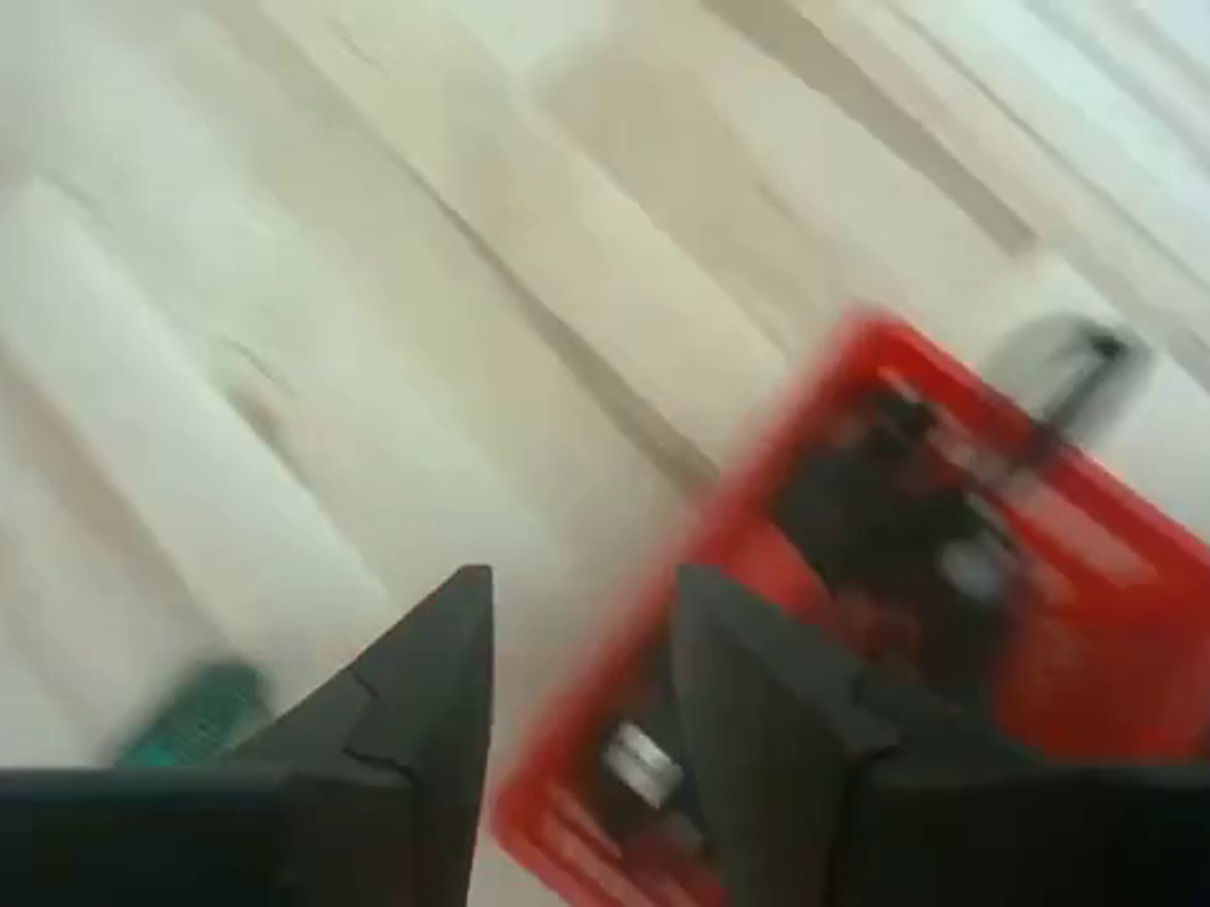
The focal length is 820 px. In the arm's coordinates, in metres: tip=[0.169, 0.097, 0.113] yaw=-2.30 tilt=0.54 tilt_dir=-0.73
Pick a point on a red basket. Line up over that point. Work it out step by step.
Red basket: at (1138, 640)
Going straight down, the gripper lands at: (546, 603)
Error right in the picture ≈ 0.147 m
Error up in the picture ≈ -0.008 m
Picture right, in the arm's axes = (cos(yaw), sin(yaw)) = (cos(-2.30), sin(-2.30)) = (-0.666, -0.746)
Picture up, in the arm's axes = (-sin(yaw), cos(yaw)) = (0.746, -0.666)
Move = error right * picture right + error up * picture up = 0.147 * (-0.666, -0.746) + (-0.008) * (0.746, -0.666) = (-0.104, -0.104) m
New position = tip + move = (0.169, 0.097) + (-0.104, -0.104) = (0.065, -0.007) m
Distance to move = sqrt((-0.104)^2 + (-0.104)^2) = 0.147 m
Lined up before the move (within 0.02 m)? 0.147 >= 0.02, so no
